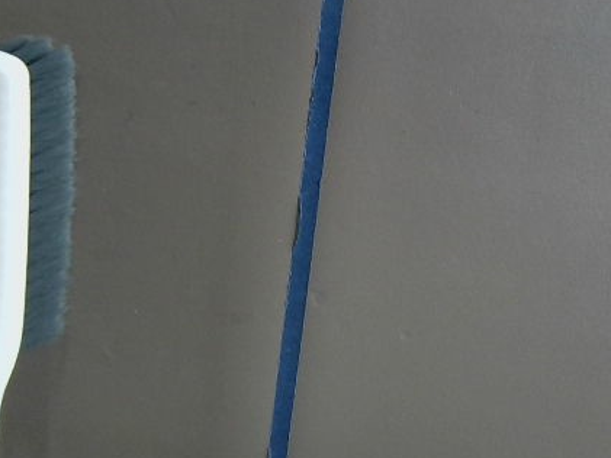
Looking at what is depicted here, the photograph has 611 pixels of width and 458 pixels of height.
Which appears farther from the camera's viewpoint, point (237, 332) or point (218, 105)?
point (237, 332)

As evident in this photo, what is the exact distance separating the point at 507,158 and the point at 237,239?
140mm

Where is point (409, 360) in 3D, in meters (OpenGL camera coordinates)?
(0.054, -0.068, -0.347)

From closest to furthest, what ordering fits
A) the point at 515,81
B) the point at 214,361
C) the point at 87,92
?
the point at 515,81 → the point at 87,92 → the point at 214,361

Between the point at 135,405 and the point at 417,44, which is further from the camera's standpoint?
the point at 135,405

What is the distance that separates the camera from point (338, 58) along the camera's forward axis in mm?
319

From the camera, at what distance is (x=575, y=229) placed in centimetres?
32.6

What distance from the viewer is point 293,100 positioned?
1.067ft

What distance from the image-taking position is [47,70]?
331 millimetres

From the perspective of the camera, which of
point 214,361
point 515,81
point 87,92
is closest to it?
point 515,81

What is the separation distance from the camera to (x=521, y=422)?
1.144 ft

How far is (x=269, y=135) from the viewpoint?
33.0 centimetres

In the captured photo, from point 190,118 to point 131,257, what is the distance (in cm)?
7.8

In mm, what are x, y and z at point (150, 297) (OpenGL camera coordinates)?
(-78, -35, -354)

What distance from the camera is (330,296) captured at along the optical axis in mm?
344

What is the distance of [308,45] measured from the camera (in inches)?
12.56

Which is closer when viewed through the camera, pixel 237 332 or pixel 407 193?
pixel 407 193

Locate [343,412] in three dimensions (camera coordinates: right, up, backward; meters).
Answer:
(0.020, -0.095, -0.356)

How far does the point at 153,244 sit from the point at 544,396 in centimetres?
21.6

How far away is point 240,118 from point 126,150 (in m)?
0.06

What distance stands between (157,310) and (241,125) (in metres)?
0.10

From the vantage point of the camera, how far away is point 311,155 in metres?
0.33

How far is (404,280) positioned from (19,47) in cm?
21.9
